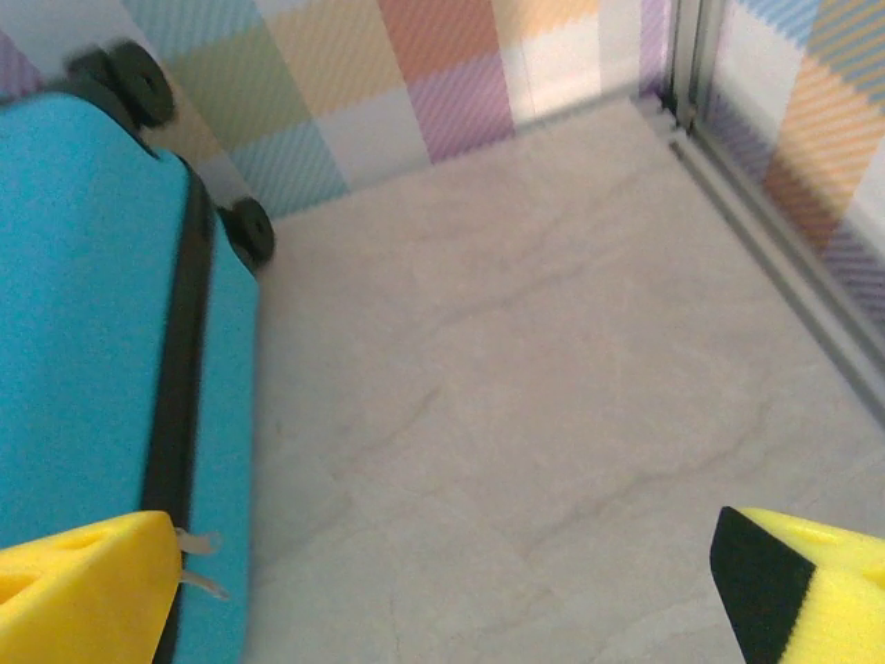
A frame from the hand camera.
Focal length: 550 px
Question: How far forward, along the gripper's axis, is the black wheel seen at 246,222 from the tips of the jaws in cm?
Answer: 40.2

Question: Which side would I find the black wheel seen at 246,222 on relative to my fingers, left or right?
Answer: left

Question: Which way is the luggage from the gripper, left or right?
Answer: left

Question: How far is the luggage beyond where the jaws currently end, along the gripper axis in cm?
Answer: 19.3

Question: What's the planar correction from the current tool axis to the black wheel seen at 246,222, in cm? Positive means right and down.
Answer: -17.0, 5.0

